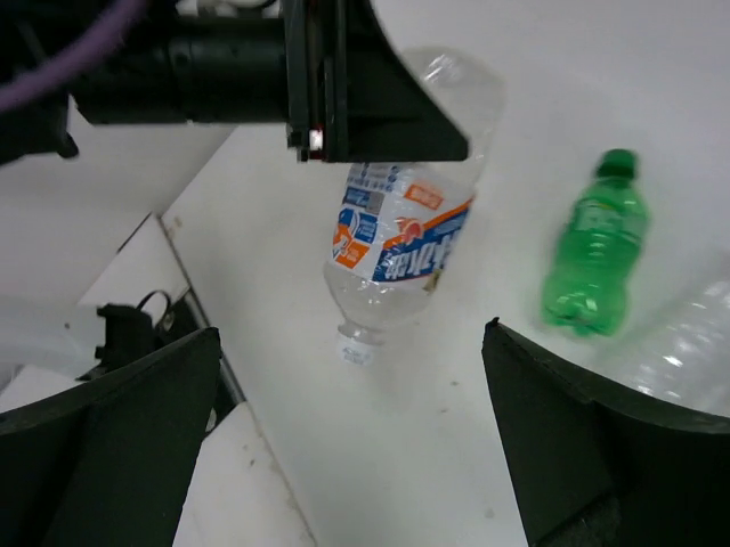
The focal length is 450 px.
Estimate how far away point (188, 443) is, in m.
0.121
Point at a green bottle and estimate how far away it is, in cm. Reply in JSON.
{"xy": [601, 239], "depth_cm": 33.1}
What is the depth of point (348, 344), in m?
0.286
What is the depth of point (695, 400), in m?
0.319
